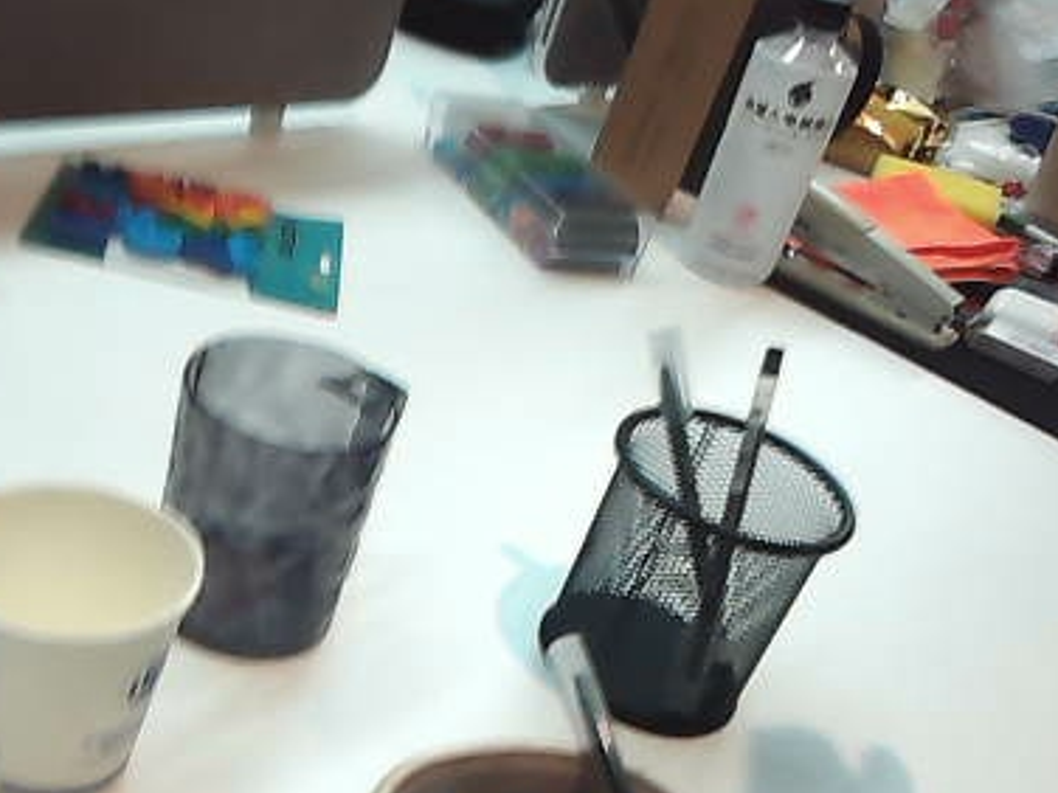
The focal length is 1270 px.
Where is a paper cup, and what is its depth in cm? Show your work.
Location: (68, 580)
Opposite edges: (60, 488), (93, 784)
Span in pixels = √((93 − 60)² + (784 − 488)²) = 298 px
Actual span ≈ 8.9 cm
Depth = focal length × actual span / span in pixels = 1270 × 8.9 / 298 = 37.9 cm
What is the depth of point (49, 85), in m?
0.773
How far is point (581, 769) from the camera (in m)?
0.399
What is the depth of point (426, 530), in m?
0.565
